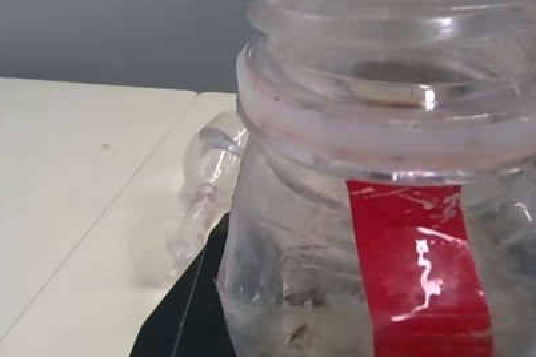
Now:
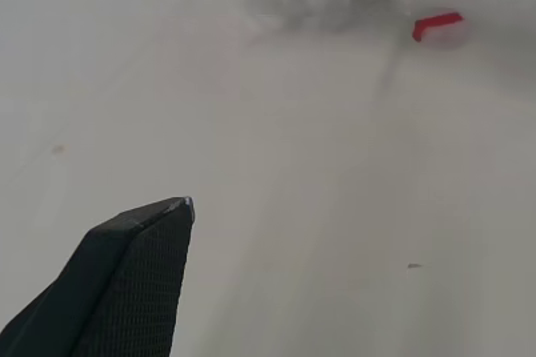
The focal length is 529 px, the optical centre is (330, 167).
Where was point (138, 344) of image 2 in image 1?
on the gripper
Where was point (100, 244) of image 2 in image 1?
on the gripper
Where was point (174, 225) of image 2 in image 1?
on the gripper
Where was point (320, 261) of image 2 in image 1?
out of view
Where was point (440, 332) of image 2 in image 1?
out of view
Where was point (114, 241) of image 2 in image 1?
on the gripper
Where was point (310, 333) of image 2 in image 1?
out of view
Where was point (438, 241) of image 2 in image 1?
out of view
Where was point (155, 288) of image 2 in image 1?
on the gripper
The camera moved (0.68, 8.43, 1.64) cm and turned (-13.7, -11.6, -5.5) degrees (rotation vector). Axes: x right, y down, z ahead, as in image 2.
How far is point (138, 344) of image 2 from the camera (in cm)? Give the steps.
In image 1: it moves with the camera, so can't triangulate
Estimated depth: about 7.4 cm
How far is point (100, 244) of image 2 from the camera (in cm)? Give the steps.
In image 1: it moves with the camera, so can't triangulate
Estimated depth: about 7.4 cm
